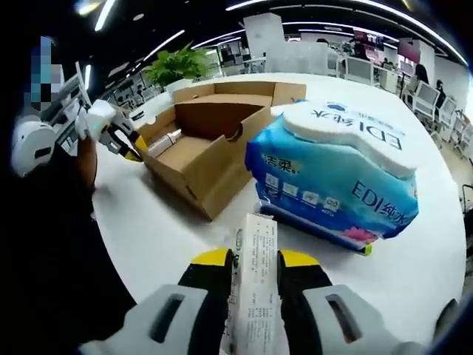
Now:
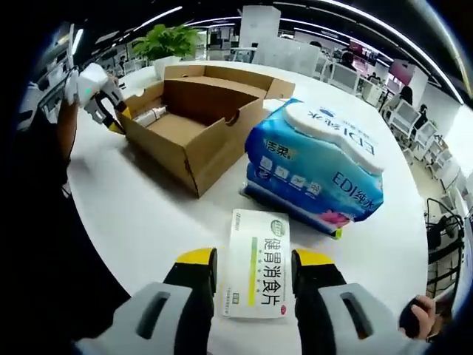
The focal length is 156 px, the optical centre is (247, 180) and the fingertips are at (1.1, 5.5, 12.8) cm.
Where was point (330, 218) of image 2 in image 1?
[356, 235]
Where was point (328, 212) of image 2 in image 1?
[352, 229]
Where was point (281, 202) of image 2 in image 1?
[297, 220]
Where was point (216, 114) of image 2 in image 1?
[228, 130]
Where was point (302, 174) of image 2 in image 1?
[314, 189]
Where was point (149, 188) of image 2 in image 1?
[165, 213]
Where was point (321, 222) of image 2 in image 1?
[347, 239]
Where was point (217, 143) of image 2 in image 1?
[221, 162]
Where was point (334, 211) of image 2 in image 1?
[359, 228]
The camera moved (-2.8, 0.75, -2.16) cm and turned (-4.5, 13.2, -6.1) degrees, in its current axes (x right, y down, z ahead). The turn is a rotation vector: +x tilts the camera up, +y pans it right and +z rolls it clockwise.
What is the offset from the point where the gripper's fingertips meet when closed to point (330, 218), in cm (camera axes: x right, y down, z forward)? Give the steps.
In image 1: (356, 235)
Lens distortion: too large to triangulate
Depth ≈ 15.8 cm
Right of the camera ≈ 9.6 cm
Down from the camera ≈ 4.4 cm
From the fingertips = (right, down, depth) - fingertips = (9.6, 4.4, 15.8) - (1.1, 5.5, 12.8) = (8.5, -1.1, 3.0) cm
Is that point where the fingertips would close? no
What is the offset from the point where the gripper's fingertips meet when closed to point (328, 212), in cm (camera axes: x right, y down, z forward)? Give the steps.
In image 1: (352, 229)
Lens distortion: too large to triangulate
Depth ≈ 15.2 cm
Right of the camera ≈ 8.9 cm
Down from the camera ≈ 3.5 cm
From the fingertips = (right, down, depth) - fingertips = (8.9, 3.5, 15.2) - (1.1, 5.5, 12.8) = (7.8, -2.0, 2.4) cm
Is that point where the fingertips would close? no
